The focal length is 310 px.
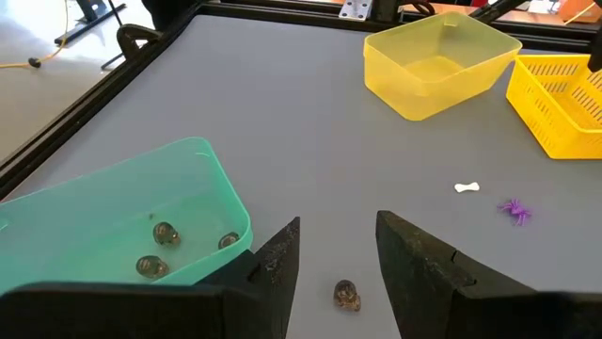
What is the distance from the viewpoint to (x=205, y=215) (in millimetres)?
307

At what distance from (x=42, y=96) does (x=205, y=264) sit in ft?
7.471

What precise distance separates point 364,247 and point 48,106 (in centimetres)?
218.5

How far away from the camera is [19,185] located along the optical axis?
33.1cm

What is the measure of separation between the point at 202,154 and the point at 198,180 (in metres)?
0.036

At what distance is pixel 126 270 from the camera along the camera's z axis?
26.9 cm

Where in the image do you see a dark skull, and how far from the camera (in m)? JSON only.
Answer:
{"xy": [347, 296], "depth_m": 0.243}

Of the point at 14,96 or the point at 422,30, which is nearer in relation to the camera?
the point at 422,30

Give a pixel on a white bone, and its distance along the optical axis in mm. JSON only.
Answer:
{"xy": [464, 187], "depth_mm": 325}

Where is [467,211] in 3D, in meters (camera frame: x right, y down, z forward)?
(0.166, 0.039, 0.308)

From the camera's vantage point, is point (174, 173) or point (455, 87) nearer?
point (174, 173)

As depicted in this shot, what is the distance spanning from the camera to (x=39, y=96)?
1.828 meters

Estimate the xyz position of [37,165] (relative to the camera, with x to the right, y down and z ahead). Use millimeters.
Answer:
(-309, -9, 349)

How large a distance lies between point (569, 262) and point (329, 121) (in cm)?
28.4

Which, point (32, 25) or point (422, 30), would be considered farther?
point (32, 25)

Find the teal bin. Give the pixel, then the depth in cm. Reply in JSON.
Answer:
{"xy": [114, 221], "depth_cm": 29.8}

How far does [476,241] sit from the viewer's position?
286mm

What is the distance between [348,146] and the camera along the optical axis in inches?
14.50

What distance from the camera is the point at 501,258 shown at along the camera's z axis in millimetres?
275

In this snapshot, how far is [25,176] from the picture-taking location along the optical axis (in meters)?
0.339
